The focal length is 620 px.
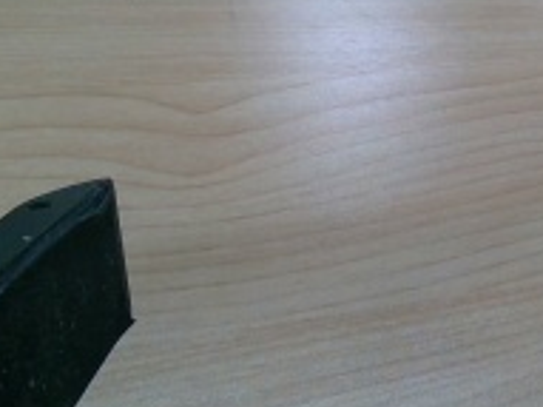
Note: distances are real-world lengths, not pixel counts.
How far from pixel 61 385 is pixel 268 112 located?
0.386 ft

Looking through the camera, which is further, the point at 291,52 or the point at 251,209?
the point at 291,52

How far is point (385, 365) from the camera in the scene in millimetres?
128

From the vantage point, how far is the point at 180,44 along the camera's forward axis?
204mm

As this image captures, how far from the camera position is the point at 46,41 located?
8.03 inches

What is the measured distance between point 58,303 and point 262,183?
0.09 m

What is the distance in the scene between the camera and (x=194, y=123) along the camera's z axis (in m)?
0.18

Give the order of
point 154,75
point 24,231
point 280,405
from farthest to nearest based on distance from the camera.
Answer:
point 154,75 → point 280,405 → point 24,231

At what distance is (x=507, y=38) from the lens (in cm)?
21.0

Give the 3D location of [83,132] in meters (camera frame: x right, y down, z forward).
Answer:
(-0.050, -0.019, 0.176)

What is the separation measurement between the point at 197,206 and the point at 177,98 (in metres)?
0.04

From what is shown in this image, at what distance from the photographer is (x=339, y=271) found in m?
0.14

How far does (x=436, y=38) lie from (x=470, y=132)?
4.9 centimetres

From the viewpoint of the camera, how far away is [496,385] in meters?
0.12

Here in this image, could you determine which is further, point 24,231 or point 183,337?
point 183,337

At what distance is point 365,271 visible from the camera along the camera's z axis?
0.470ft

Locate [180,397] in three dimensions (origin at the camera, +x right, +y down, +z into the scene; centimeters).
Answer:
(-1.7, 3.8, 12.5)

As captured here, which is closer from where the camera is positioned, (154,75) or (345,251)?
(345,251)

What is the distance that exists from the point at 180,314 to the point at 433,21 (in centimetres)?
14.3

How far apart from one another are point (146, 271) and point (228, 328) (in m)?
0.02

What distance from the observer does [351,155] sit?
0.17 m

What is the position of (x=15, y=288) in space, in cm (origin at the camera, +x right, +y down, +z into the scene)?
(-2.6, 0.9, 6.8)

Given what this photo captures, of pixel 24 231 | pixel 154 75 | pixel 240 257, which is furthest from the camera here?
pixel 154 75
